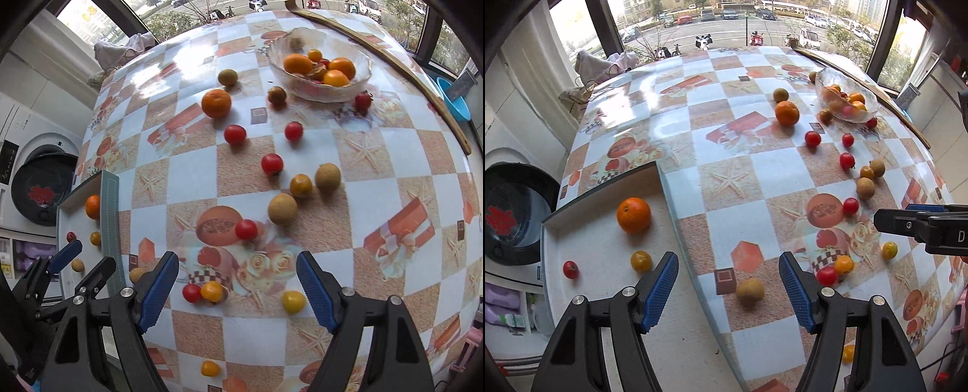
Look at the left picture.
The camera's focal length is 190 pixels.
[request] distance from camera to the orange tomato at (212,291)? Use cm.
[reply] Maybe 16.0 cm.
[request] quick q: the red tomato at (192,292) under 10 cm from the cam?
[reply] no
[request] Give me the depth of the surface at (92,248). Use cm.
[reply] Close to 23.9 cm.
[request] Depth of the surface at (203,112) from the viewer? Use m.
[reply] Somewhere near 0.224 m.
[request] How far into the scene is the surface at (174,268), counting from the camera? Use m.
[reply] The surface at (174,268) sits about 0.104 m away.
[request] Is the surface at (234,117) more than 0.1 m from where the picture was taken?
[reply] yes
